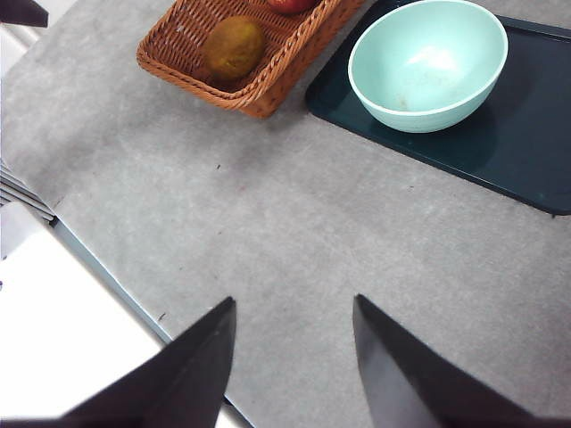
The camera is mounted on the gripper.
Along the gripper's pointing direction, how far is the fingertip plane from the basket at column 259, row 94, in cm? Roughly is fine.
27 centimeters
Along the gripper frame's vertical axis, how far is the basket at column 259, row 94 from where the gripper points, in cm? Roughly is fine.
4 centimeters up
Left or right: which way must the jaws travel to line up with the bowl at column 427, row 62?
right
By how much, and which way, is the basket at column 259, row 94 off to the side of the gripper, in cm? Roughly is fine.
3 centimeters left
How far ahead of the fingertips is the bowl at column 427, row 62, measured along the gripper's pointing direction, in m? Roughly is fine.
0.29 meters
